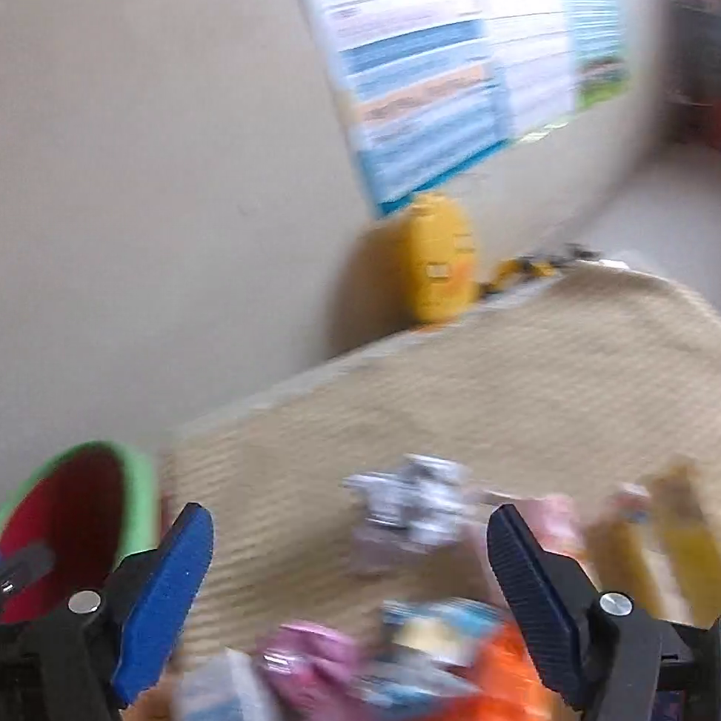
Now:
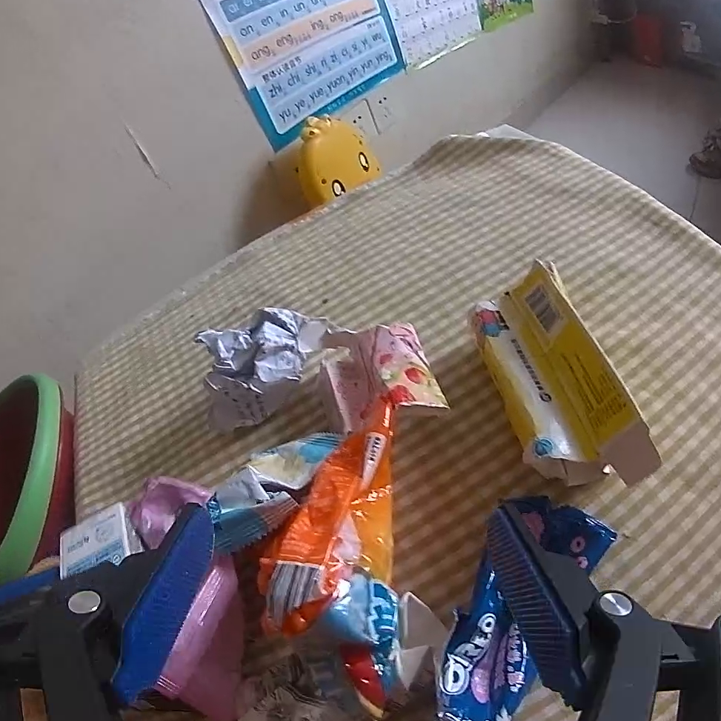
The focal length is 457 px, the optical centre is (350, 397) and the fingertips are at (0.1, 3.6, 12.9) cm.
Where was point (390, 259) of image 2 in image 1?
[524, 403]
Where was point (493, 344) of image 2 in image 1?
[634, 531]
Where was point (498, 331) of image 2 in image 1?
[638, 518]
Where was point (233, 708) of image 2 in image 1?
out of view
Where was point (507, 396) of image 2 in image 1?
[643, 582]
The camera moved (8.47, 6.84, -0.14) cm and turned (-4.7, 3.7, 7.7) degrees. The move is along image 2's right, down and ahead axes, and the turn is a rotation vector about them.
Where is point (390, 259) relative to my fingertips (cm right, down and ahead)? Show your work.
In image 1: (524, 403)
Lens distortion: too large to triangulate
Depth ~ 34.9 cm
Right of the camera ~ 3.2 cm
Down from the camera ~ -10.9 cm
From the fingertips = (right, down, depth) - fingertips = (3.2, -10.9, 34.9) - (0.1, 3.6, 12.9) = (3.1, -14.5, 22.0) cm
Between the fingers? no
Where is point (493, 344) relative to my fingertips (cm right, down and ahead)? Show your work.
In image 1: (634, 531)
Lens distortion: too large to triangulate
Depth ~ 23.9 cm
Right of the camera ~ 7.7 cm
Down from the camera ~ -2.8 cm
From the fingertips = (right, down, depth) - fingertips = (7.7, -2.8, 23.9) - (0.1, 3.6, 12.9) = (7.6, -6.4, 11.0) cm
Between the fingers? no
